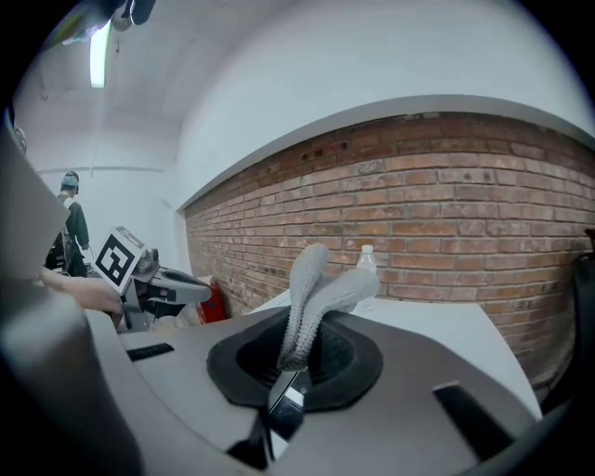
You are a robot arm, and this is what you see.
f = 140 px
Compare the depth of the point at (266, 182) and the cloth near (314, 290). Which is farther?
Between the point at (266, 182) and the cloth near (314, 290), the greater distance from the camera belongs to the point at (266, 182).
Compare the depth of the point at (183, 324) and the point at (337, 251). Which is farther?
Between the point at (183, 324) and the point at (337, 251), the greater distance from the camera belongs to the point at (183, 324).
Compare the depth of the point at (306, 117) and the point at (329, 134). Which is farther?
Between the point at (306, 117) and the point at (329, 134), the greater distance from the camera belongs to the point at (329, 134).
Distance of the point at (380, 293) from the lens? A rough figure will do.
The point at (380, 293) sits 488 mm from the camera.
